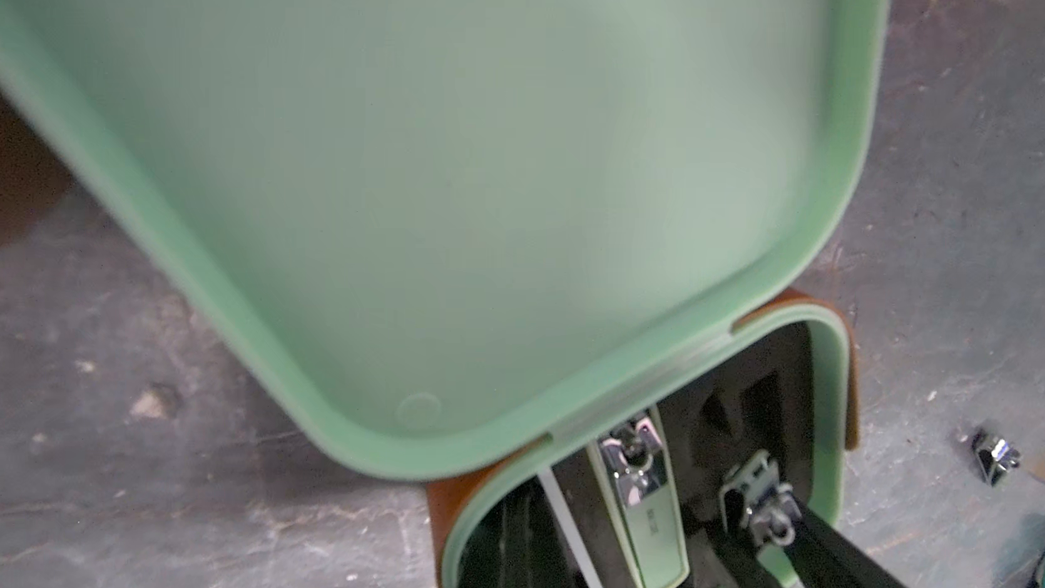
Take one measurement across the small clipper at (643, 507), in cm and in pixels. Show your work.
True size ≈ 2.0 cm
Opposite edges: (610, 518), (677, 496)
Size in pixels = √((677 − 610)² + (518 − 496)²) = 71 px
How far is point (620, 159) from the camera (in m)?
0.07
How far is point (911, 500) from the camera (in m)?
0.19
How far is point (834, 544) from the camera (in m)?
0.09
